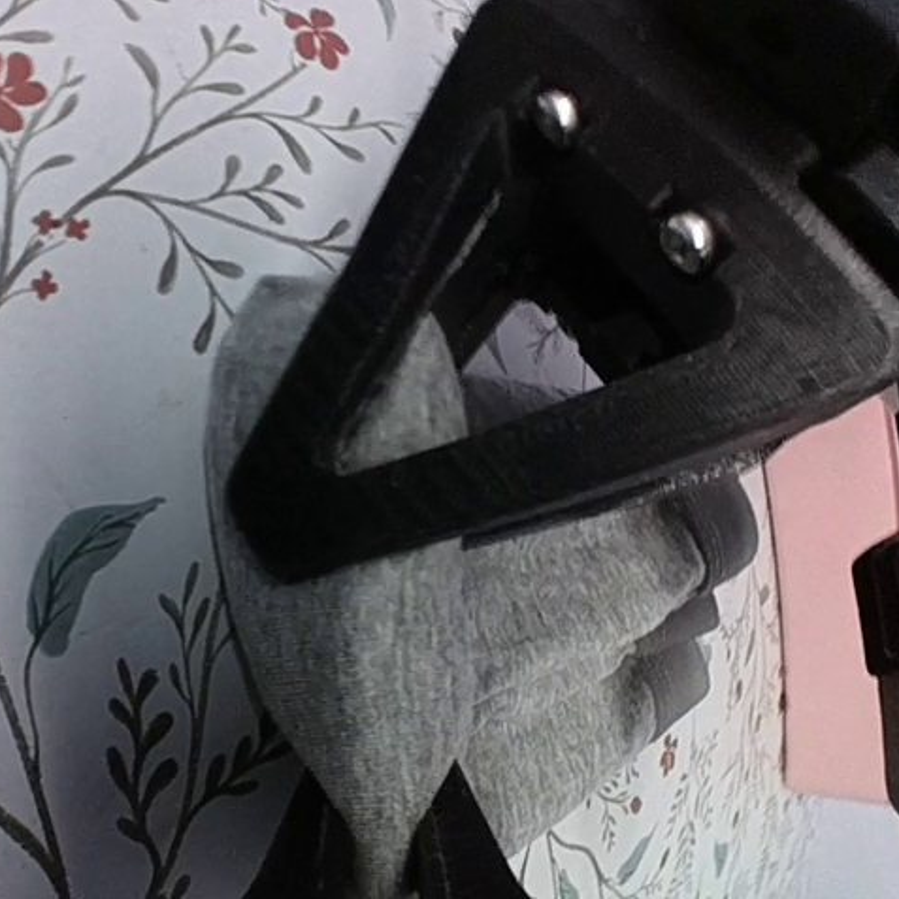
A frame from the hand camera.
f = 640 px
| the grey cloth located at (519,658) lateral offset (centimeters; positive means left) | -2.7 |
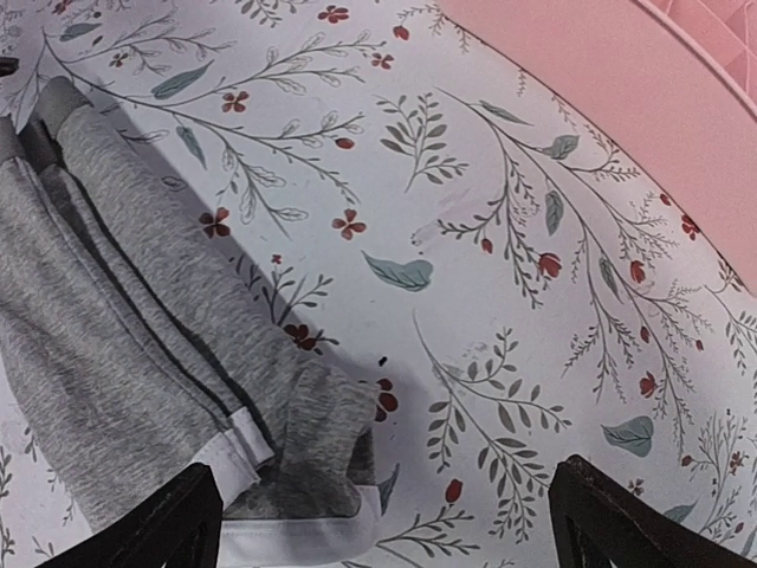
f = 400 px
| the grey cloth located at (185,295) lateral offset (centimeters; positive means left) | 6.9 |
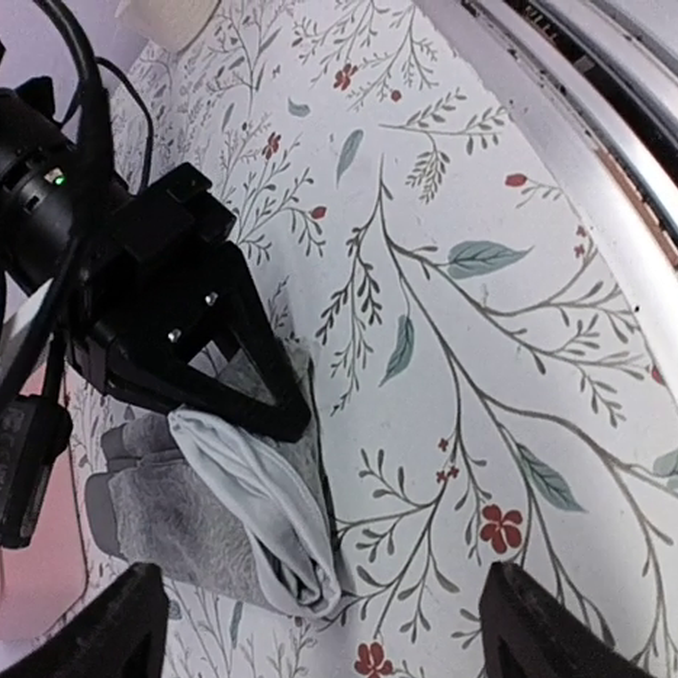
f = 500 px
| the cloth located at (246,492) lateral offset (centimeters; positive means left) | 3.0 |
